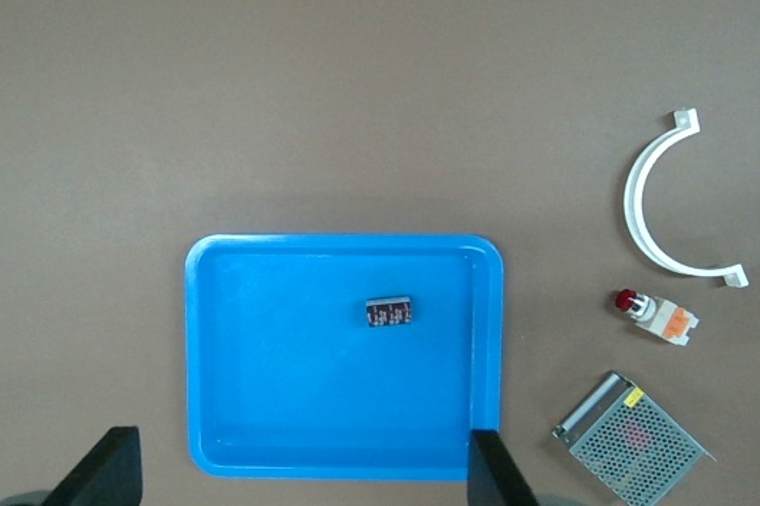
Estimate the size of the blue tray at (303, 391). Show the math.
True size ≈ 33.3 cm
Edge pixels: (187, 357), (500, 357)
Size in pixels = 500 − 187 = 313 px
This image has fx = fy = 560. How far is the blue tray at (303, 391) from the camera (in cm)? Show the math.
Distance from the camera = focal length × true size / size in pixels = 560 × 33.3 / 313 = 59.6 cm
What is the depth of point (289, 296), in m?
0.616
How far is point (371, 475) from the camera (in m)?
0.602
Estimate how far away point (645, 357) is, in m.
0.617
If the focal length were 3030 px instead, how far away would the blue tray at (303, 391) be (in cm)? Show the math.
Distance from the camera = focal length × true size / size in pixels = 3030 × 33.3 / 313 = 322.4 cm
